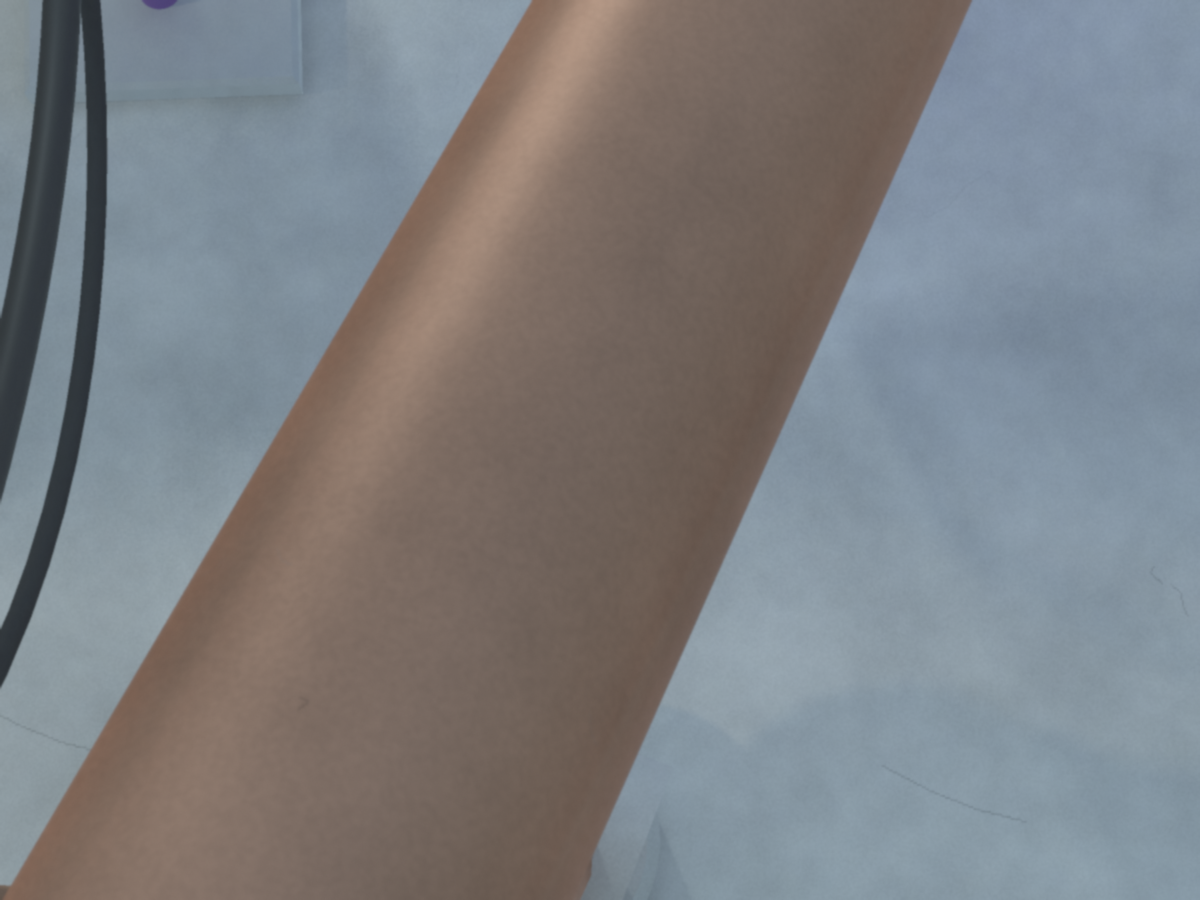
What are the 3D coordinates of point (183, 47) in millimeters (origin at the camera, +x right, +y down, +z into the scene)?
(-137, -132, 887)

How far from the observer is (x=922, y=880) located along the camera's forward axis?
0.853m

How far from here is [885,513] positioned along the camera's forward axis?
875 millimetres

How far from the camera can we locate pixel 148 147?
2.941 feet

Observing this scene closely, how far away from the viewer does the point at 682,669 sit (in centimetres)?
86.5

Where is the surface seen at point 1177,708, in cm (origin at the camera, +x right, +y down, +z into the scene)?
(18.5, 8.3, 86.3)

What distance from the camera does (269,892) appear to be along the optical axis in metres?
0.236

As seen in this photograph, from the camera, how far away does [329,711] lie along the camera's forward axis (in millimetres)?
247

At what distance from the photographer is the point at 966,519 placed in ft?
2.868

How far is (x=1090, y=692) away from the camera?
0.864 meters

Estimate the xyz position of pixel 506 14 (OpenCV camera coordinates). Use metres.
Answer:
(-0.031, -0.146, 0.905)

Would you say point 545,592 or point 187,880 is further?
point 545,592

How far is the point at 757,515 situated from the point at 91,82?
25.8cm

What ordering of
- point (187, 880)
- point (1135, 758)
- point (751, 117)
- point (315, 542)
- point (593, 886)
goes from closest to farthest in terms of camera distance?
point (187, 880)
point (315, 542)
point (751, 117)
point (593, 886)
point (1135, 758)

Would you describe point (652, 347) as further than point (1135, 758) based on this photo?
No

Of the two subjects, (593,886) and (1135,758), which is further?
(1135,758)

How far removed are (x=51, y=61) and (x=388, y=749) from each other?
0.489m

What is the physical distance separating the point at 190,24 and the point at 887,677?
12.30 inches

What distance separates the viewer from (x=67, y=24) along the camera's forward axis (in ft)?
2.322

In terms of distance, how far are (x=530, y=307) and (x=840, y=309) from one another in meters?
0.617

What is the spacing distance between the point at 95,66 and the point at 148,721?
53.4 cm

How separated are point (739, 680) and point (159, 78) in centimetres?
27.3

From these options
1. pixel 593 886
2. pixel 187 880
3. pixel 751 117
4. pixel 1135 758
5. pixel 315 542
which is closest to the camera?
pixel 187 880
